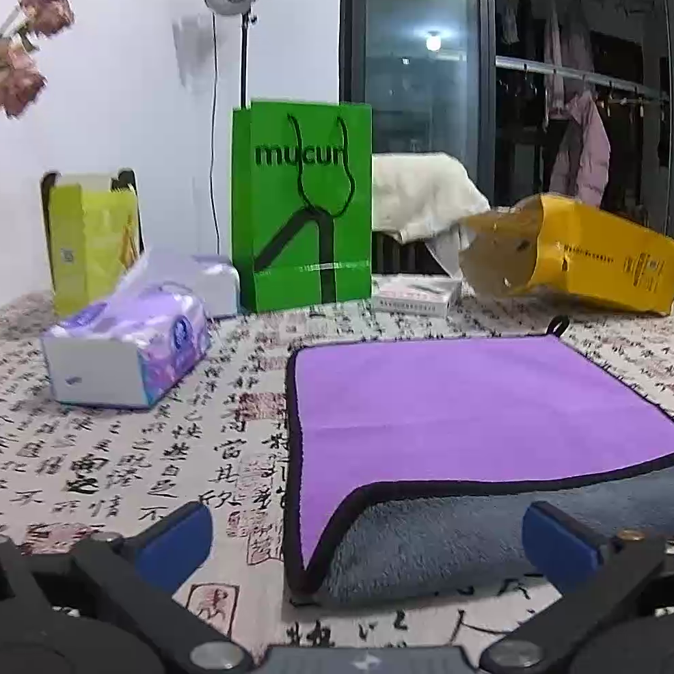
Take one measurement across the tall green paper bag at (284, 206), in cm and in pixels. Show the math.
Actual span ≈ 18.5 cm
Opposite edges: (232, 206), (371, 206)
Span in the image = 371 - 232 = 139 px
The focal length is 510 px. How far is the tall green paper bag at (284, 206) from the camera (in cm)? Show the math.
Distance = focal length * actual span / span in the image = 510 * 18.5 / 139 = 67.9 cm
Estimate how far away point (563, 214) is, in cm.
53.8
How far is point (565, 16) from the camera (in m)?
2.71
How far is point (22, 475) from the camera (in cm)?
27.4
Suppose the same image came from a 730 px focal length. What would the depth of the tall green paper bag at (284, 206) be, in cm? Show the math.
Distance = focal length * actual span / span in the image = 730 * 18.5 / 139 = 97.2 cm
